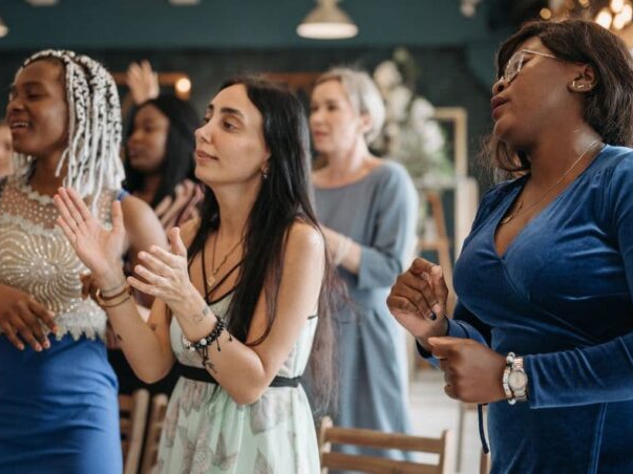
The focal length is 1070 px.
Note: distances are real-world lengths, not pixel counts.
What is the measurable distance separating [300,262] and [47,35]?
8781 millimetres

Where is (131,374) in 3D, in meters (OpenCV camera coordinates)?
(-0.59, 0.44, 3.39)

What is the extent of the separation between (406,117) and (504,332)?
7212 mm

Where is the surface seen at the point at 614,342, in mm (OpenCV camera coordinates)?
(383, 136, 1367)

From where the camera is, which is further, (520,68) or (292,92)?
(292,92)

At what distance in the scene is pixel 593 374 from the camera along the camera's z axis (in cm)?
136

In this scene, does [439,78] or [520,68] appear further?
[439,78]

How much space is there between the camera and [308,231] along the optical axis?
2154 millimetres

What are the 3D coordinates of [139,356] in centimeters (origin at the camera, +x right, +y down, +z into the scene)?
(-35, 24, 212)

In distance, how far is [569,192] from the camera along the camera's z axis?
150 centimetres

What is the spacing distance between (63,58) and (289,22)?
7.94m

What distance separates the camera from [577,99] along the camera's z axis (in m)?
1.56

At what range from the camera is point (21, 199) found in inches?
96.2

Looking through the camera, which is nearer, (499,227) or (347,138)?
(499,227)

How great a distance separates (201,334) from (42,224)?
2.23ft

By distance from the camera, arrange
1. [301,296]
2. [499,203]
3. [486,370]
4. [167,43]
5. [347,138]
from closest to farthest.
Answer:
[486,370] < [499,203] < [301,296] < [347,138] < [167,43]

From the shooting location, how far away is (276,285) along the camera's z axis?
208 centimetres

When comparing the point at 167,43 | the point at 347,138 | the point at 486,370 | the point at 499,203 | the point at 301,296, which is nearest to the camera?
the point at 486,370

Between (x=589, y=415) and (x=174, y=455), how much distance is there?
0.93m

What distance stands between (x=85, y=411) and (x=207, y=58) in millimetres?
8280

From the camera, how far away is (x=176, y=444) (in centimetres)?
210

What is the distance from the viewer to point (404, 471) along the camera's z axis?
2499 mm

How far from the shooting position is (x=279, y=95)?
2280 millimetres
